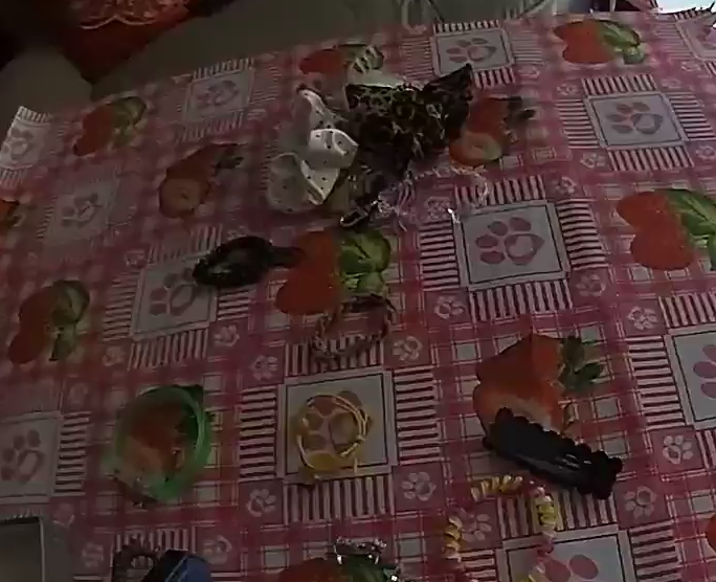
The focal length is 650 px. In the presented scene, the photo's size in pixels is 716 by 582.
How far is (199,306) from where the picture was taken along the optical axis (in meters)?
0.478

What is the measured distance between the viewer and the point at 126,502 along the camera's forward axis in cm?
40.0

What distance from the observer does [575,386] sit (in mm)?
377

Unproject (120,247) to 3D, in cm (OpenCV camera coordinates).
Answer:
(-20.9, -4.2, 53.9)

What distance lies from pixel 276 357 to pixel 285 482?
8.9 cm

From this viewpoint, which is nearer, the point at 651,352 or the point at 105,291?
the point at 651,352

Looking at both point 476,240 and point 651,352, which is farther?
point 476,240

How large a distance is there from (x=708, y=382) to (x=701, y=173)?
18.9 centimetres

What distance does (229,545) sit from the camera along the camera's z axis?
0.368 m

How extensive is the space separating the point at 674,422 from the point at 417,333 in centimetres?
17.5

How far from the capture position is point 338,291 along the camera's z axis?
45.7 cm

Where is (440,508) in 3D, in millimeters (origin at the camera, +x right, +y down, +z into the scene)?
(45, 124, 354)

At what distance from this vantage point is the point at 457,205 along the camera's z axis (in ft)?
1.576

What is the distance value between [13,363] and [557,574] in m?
0.456

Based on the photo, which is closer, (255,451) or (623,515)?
(623,515)

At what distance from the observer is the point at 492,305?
42.4 cm

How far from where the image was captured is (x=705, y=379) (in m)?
0.359

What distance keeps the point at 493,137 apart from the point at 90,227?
14.50 inches

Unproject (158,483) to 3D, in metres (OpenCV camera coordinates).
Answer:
(-0.136, 0.122, 0.402)

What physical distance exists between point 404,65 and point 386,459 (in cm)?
38.7

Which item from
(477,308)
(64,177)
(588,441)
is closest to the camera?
(588,441)

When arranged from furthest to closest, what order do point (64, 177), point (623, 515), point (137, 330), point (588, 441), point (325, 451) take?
point (64, 177) > point (137, 330) > point (325, 451) > point (588, 441) > point (623, 515)

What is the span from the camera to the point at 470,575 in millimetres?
324
